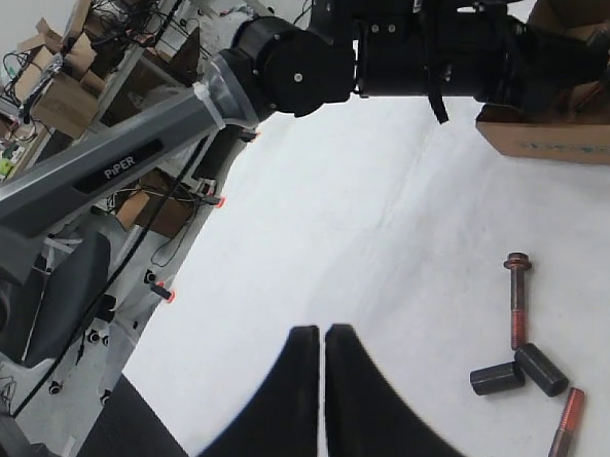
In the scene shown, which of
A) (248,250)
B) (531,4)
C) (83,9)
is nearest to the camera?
(531,4)

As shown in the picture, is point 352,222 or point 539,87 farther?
point 352,222

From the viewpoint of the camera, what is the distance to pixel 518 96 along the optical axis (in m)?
0.352

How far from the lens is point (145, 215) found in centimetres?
249.5

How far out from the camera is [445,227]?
1.558 ft

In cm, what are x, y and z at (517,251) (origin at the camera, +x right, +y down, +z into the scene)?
(17.4, 1.8, 41.2)

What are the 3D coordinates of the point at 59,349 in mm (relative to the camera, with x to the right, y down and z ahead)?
(-966, 476, 2056)

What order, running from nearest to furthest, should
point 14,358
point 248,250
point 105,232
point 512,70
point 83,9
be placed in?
1. point 512,70
2. point 248,250
3. point 14,358
4. point 83,9
5. point 105,232

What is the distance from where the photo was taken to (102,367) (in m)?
2.560

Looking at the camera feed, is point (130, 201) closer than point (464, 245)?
No

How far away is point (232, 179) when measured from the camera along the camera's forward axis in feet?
2.755

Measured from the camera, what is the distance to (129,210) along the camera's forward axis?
249.0cm

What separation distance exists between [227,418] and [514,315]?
34.6cm

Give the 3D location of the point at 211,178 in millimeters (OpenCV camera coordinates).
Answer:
(-493, -266, 2680)

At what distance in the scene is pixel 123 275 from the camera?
2.899m

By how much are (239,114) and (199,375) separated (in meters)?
0.406

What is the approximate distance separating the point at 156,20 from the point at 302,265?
214.7 centimetres

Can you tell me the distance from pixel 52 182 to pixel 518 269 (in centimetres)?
34.6

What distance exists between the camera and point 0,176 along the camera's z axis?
8.681 feet

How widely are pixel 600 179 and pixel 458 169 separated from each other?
0.134 m

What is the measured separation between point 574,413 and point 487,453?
0.070 metres

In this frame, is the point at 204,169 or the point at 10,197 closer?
the point at 10,197

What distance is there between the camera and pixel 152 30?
2.375 metres
